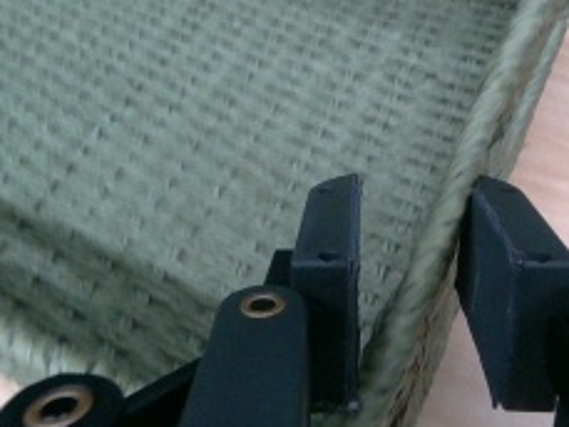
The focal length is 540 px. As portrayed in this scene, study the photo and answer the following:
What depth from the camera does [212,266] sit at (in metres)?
0.221

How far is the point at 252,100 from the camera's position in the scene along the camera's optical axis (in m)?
0.266

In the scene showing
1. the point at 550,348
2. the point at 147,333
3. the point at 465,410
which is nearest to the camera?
the point at 550,348

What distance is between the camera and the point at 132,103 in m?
0.278

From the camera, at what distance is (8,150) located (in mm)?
273

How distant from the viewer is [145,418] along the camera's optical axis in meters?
0.067

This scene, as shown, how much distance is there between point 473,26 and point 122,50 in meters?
0.187

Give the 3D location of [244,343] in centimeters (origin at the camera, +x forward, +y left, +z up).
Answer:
(6.6, 0.4, -1.6)

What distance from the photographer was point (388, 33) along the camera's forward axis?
0.275 meters

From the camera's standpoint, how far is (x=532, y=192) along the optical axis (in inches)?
8.66

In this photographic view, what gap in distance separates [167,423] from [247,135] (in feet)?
0.645

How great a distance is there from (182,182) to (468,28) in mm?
163

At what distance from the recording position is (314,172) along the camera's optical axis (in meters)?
0.238

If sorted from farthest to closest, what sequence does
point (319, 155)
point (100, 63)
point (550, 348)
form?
point (100, 63) > point (319, 155) > point (550, 348)

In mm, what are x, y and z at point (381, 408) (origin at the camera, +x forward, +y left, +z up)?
(83, -15, -30)

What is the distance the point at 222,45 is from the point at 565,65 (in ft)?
0.585

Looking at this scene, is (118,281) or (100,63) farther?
(100,63)

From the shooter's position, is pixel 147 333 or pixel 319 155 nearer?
pixel 147 333

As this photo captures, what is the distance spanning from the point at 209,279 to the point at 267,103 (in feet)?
0.309

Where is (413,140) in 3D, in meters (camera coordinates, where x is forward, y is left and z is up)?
(0.237, -0.058, 0.033)

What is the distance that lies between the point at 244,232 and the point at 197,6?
6.08 inches

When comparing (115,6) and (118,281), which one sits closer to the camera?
(118,281)

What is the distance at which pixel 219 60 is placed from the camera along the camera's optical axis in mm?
284
